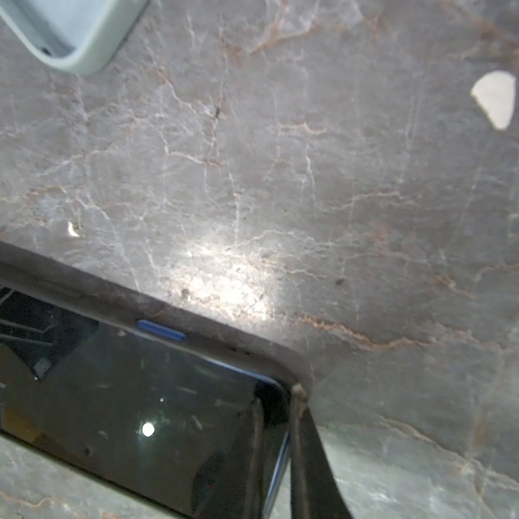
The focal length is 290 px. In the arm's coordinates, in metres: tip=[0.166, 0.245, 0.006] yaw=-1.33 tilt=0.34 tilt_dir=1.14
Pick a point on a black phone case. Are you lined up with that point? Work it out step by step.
Black phone case: at (77, 299)
Where the gripper would land: (273, 413)
Offset right in the picture ≈ -0.076 m
Offset up in the picture ≈ 0.028 m
Picture right, in the arm's axes = (cos(yaw), sin(yaw)) = (cos(-1.33), sin(-1.33)) = (0.238, -0.971)
Picture up, in the arm's axes = (-sin(yaw), cos(yaw)) = (0.971, 0.238)
Move = offset right × picture right + offset up × picture up = -0.076 × (0.238, -0.971) + 0.028 × (0.971, 0.238) = (0.009, 0.080) m
Target = tip + move = (0.166, 0.245) + (0.009, 0.080) = (0.175, 0.325) m
Distance to move = √(0.009² + 0.080²) = 0.081 m
Lined up (within 0.02 m)? 0.081 ≥ 0.02, so no
